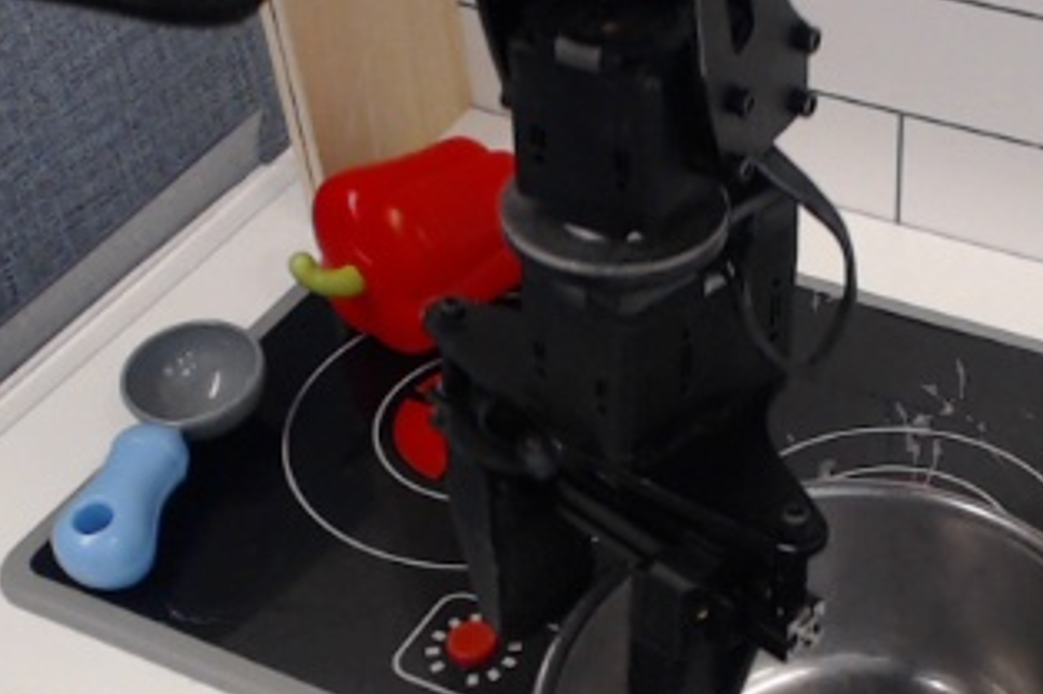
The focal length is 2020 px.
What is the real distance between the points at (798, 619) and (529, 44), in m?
0.111
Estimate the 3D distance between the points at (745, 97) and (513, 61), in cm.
3.8
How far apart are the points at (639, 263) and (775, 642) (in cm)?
7.6
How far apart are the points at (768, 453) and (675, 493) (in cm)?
2.1
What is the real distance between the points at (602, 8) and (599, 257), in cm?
4.0
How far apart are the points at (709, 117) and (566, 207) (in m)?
0.032
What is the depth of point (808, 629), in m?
0.370
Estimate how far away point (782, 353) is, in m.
0.385
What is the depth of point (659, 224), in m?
0.335
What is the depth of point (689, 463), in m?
0.368
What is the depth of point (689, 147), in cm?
33.5
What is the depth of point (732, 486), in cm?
36.3
